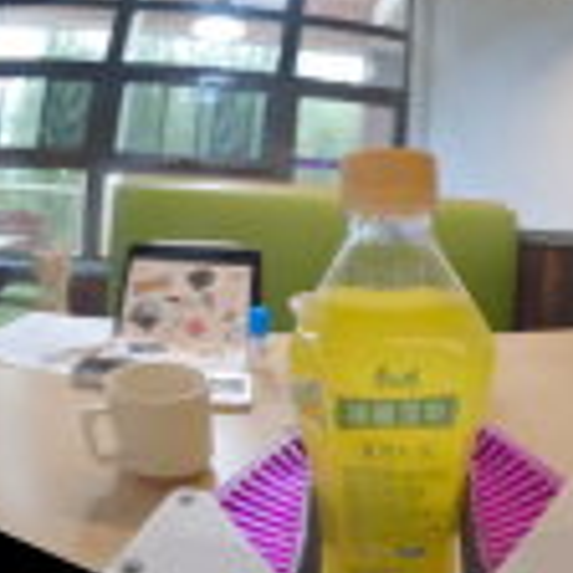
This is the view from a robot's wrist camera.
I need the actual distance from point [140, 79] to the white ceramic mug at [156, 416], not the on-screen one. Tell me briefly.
About 10.3 feet, straight-line.
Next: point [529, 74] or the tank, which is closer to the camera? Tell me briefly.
I can't spot any tank.
